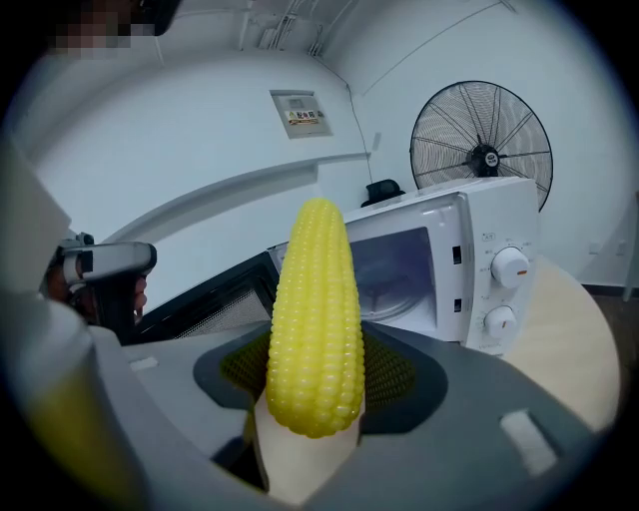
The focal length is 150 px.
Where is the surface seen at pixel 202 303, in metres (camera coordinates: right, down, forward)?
(-0.209, 0.094, 0.217)

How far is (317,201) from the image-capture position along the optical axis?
115 mm

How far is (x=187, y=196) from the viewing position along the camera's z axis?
73.0 cm

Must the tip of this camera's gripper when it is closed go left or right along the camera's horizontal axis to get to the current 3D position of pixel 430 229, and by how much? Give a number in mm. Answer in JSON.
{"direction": "right", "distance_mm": 138}

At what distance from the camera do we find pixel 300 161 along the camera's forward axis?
3.376 feet

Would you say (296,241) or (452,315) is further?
(452,315)

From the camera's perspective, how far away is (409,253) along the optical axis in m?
0.41

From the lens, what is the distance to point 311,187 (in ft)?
4.02

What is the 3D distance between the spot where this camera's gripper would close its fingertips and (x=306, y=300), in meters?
0.04

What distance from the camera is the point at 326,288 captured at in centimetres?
8.0

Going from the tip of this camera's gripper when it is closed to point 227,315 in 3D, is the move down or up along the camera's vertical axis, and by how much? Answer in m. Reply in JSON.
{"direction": "down", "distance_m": 0.075}

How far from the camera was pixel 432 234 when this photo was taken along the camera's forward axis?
0.16 meters

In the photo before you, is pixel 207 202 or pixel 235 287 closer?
pixel 235 287

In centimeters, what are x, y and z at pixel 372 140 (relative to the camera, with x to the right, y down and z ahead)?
(52.3, -111.1, 127.7)

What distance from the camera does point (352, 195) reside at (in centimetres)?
129.0

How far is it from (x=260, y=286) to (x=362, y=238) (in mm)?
229

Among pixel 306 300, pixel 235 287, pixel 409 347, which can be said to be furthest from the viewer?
pixel 235 287

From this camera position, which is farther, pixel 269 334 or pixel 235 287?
pixel 235 287

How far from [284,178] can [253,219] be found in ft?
1.35

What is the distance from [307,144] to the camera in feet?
3.41

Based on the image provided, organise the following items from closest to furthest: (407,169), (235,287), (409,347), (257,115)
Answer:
(409,347) → (235,287) → (257,115) → (407,169)

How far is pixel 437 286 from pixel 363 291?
229 millimetres

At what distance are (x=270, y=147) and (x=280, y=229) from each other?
0.61 m

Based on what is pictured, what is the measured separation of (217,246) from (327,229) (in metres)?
1.10

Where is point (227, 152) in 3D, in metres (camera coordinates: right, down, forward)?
(-0.617, -0.647, 0.794)

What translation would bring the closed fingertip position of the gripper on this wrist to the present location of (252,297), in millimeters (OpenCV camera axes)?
(-136, 46, 184)

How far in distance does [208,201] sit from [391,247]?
3.776ft
